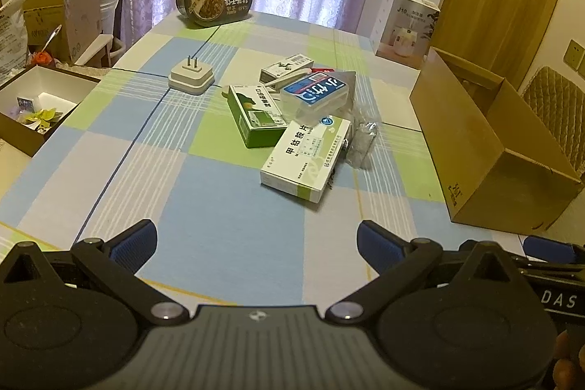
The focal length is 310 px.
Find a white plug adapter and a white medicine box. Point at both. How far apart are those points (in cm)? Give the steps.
White plug adapter: pixel (191, 77), depth ≈ 45.2 cm
White medicine box: pixel (305, 160), depth ≈ 34.6 cm
Offset across the image ≈ 19.9 cm
Depth offset = 45.2 - 34.6 = 10.6 cm
Distance = √(offset across the image² + depth offset²) = √(19.9² + 10.6²) = 22.5 cm
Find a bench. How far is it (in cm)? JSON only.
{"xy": [198, 182], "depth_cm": 33.7}
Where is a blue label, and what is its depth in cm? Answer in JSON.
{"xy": [315, 94], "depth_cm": 37.4}
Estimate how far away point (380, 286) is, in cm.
7.1
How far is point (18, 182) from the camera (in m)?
0.272
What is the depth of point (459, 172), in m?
0.372
